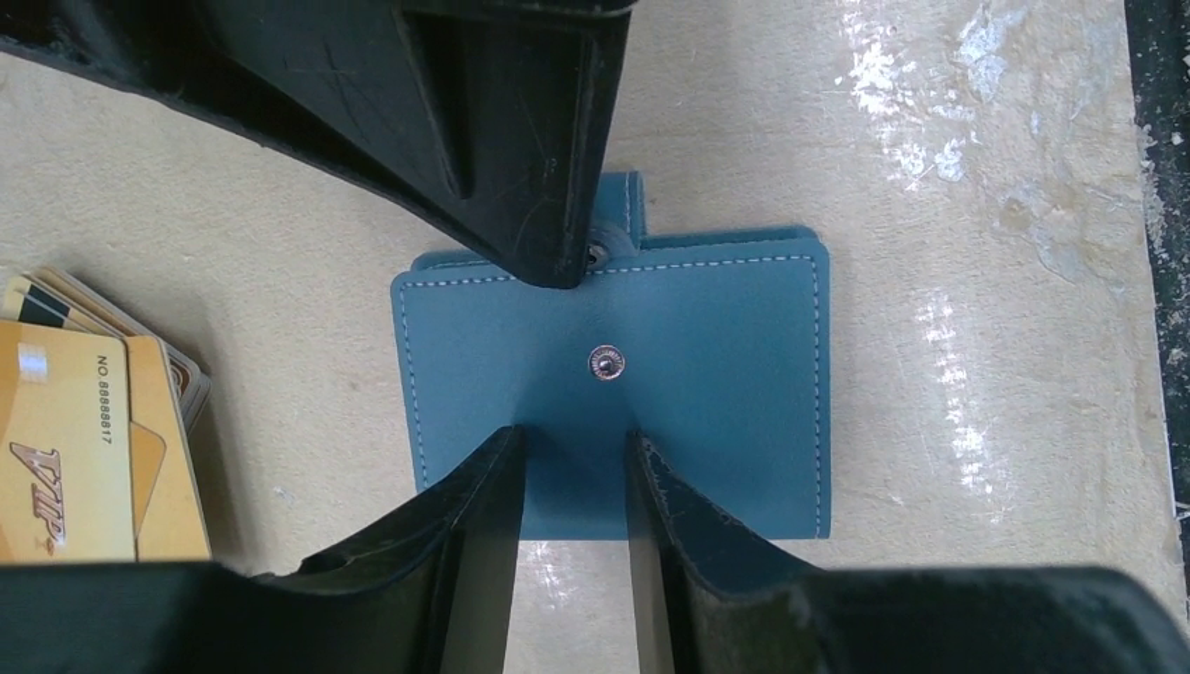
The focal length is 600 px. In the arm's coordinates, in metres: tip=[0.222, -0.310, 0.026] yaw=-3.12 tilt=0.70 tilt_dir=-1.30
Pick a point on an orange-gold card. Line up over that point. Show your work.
Orange-gold card: at (63, 368)
Spot straight below the gripper: (573, 438)
Error right in the image ≈ -0.139 m
Error up in the image ≈ 0.013 m
Image right, in the arm's axes = (cos(yaw), sin(yaw)) = (cos(-3.12), sin(-3.12)) = (-1.000, -0.022)
Image up, in the arm's axes = (-sin(yaw), cos(yaw)) = (0.022, -1.000)
Move = error right · image right + error up · image up = -0.139 · (-1.000, -0.022) + 0.013 · (0.022, -1.000) = (0.139, -0.010) m
Target = tip + move = (0.222, -0.310) + (0.139, -0.010) = (0.361, -0.320) m
Length of the move = √(0.139² + (-0.010)²) = 0.139 m
Lined up already (within 0.02 m)? 0.139 ≥ 0.02, so no
